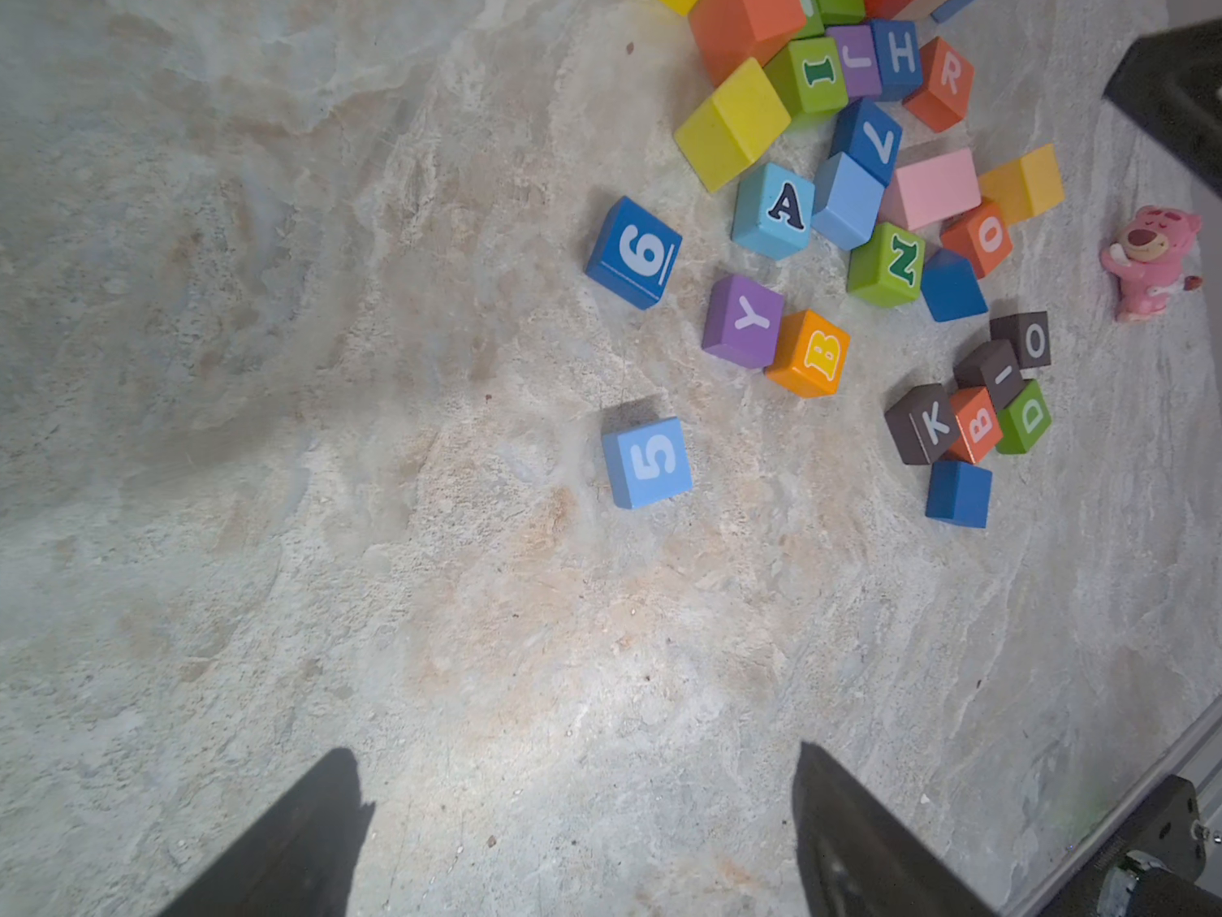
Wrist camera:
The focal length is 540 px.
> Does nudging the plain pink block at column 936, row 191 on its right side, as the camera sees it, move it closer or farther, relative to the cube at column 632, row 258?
closer
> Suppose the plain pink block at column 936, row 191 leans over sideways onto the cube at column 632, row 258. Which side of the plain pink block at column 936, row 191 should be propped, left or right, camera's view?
left
